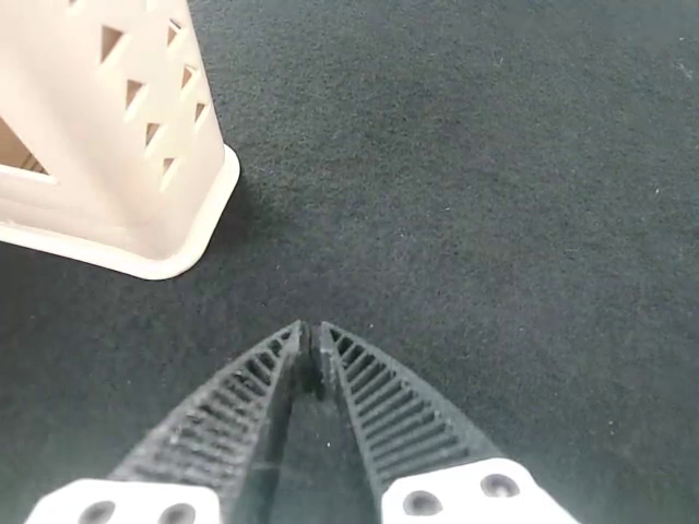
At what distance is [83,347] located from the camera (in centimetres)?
20.4

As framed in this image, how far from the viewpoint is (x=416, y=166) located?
0.245m

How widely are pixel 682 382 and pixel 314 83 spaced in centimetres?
22.1

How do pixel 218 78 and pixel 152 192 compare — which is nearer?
pixel 152 192

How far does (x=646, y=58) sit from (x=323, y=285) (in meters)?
0.222

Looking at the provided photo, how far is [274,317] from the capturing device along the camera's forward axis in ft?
0.685

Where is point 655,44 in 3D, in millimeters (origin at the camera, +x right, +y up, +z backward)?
(177, 119, -280)

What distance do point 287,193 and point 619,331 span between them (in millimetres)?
157

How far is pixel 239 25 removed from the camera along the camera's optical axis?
289mm

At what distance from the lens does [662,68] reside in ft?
0.894

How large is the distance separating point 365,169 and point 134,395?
0.143 m

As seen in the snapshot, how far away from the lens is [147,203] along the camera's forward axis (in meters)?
0.195

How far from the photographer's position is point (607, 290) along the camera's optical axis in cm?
21.5

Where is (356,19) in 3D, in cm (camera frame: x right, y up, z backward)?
(0.8, 13.9, -29.3)

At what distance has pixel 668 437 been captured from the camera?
7.42 inches

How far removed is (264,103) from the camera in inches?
10.39

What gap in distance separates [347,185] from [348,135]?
1.19 inches

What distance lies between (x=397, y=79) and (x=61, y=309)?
199 millimetres

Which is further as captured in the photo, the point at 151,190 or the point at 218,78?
the point at 218,78

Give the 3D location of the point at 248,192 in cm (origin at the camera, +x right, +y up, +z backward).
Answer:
(-4.5, 3.0, -23.8)
